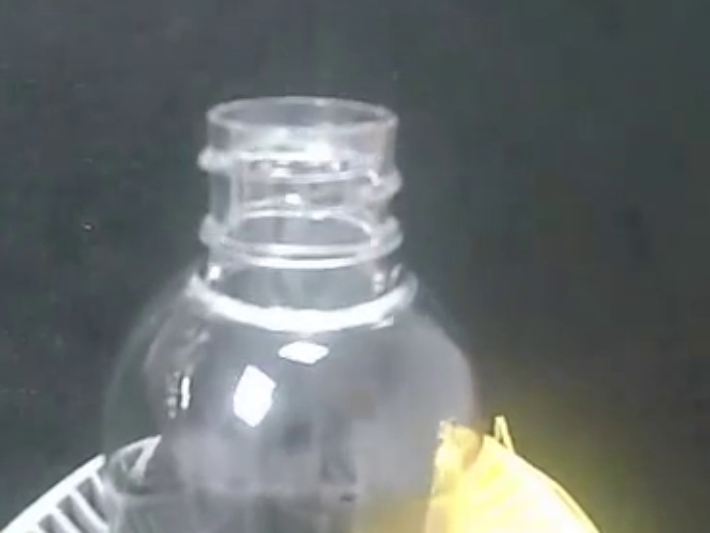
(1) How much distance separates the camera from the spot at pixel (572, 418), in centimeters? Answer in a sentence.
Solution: The camera is separated from the spot at pixel (572, 418) by 25.4 cm.
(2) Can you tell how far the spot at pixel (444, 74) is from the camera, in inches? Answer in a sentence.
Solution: The depth of the spot at pixel (444, 74) is 12.9 in.
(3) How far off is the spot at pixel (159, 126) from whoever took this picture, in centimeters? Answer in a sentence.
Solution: The z-distance from the camera to the spot at pixel (159, 126) is 28.7 cm.
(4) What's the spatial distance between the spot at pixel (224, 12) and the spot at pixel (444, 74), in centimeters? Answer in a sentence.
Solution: distance from the spot at pixel (224, 12) to the spot at pixel (444, 74) is roughly 8.4 cm
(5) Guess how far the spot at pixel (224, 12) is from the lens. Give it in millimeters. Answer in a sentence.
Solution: From the viewpoint of this photo, the spot at pixel (224, 12) is 328 mm away.
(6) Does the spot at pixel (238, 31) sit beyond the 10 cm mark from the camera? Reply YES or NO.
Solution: YES
